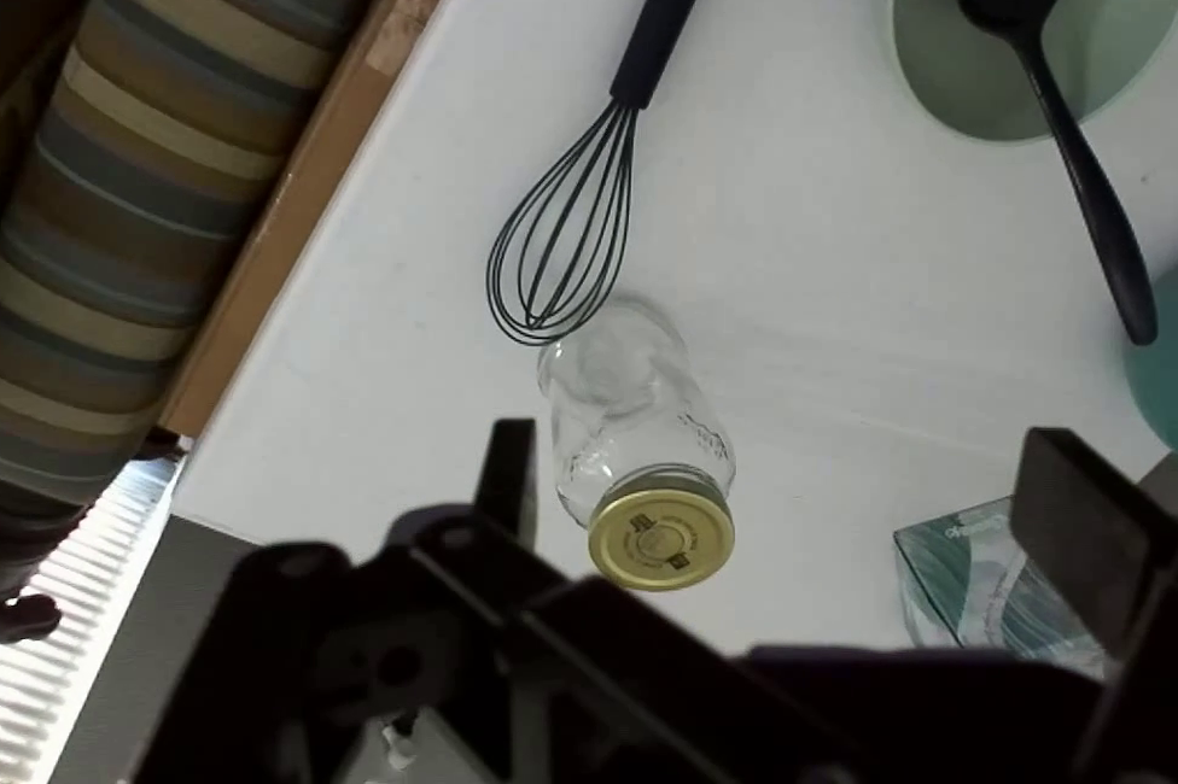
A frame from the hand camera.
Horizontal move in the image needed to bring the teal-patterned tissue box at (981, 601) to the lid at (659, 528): left.
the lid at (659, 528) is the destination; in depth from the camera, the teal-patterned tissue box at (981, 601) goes closer
